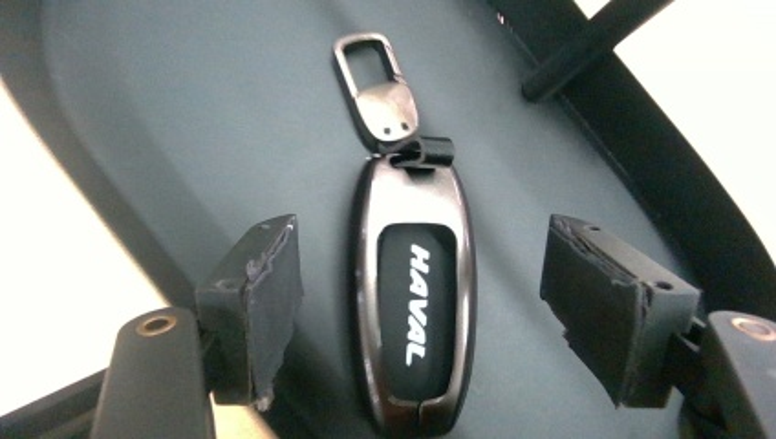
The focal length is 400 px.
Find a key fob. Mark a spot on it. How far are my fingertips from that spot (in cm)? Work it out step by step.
Where the fingertips would meet: pixel (418, 249), depth ≈ 11.2 cm
Key fob: pixel (416, 282), depth ≈ 10.9 cm
Ahead = object depth − fingertip depth = 10.9 − 11.2 = -0.3 cm
Right of the fingertips ≈ -0.1 cm
Down from the fingertips ≈ 0.9 cm
Total distance = √(ahead² + right² + down²) = √((-0.3)² + (-0.1)² + 0.9²) = 1.0 cm
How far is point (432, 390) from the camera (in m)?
0.122
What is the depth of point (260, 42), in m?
0.143
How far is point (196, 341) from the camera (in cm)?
6.2
